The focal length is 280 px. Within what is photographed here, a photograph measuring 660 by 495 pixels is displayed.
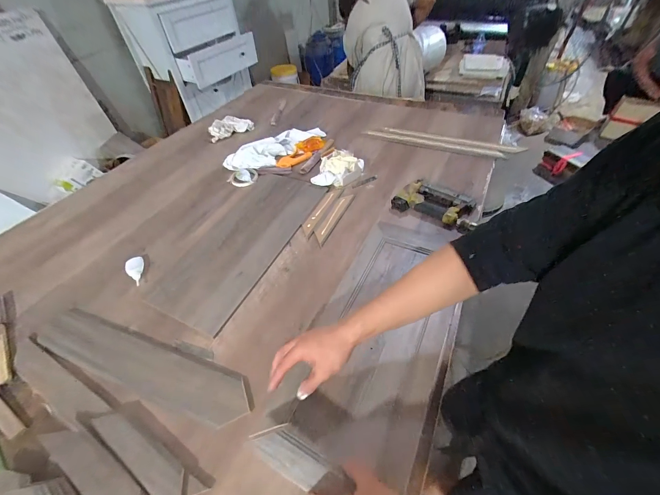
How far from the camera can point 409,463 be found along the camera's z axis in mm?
427

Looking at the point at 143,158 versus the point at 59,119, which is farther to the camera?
the point at 59,119

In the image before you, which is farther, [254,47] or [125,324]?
[254,47]

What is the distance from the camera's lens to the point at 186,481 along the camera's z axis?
1.396ft

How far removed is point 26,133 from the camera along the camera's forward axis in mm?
1459

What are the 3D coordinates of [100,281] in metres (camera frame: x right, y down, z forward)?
(-0.547, 0.080, 0.674)

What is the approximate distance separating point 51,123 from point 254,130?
1258mm

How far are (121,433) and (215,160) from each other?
88.7cm

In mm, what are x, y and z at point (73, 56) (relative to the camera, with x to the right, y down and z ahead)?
(-1358, -1015, 1499)

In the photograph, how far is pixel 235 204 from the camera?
85.9cm

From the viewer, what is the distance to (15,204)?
155.4 centimetres

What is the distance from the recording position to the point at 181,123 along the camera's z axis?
89.34 inches

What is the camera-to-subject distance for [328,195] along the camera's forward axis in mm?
871

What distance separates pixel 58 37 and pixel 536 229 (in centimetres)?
214.0

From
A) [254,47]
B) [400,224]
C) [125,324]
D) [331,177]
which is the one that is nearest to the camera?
[125,324]

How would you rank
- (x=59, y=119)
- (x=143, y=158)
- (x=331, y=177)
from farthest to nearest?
(x=59, y=119) > (x=143, y=158) > (x=331, y=177)

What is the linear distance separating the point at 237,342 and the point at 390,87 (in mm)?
1585

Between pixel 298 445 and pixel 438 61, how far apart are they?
2.26m

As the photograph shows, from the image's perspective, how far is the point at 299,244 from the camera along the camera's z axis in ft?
2.43

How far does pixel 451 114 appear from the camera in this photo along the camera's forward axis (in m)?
1.10

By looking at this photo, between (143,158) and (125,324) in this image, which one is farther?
(143,158)

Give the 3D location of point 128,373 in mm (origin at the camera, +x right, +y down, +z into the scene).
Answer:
(-372, 233, 522)

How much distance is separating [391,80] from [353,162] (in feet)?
3.10
